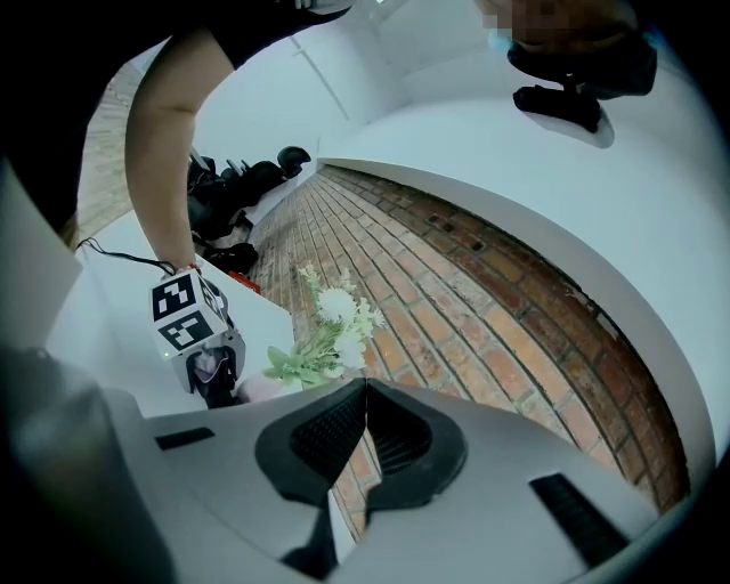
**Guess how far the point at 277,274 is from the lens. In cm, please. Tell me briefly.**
The camera sees the point at 277,274 at a depth of 85.7 centimeters.

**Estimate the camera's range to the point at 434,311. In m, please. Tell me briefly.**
Relative to the camera, the point at 434,311 sits at a depth of 0.382 meters.

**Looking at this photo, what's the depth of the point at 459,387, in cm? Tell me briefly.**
In this image, the depth of the point at 459,387 is roughly 28.3 centimeters.

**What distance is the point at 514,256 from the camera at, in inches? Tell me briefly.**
Measured from the camera, the point at 514,256 is 13.4 inches away.

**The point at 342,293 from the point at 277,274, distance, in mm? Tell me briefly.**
The point at 277,274 lies at a distance from the point at 342,293 of about 740 millimeters.

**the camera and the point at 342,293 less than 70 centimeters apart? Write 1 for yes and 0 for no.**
1

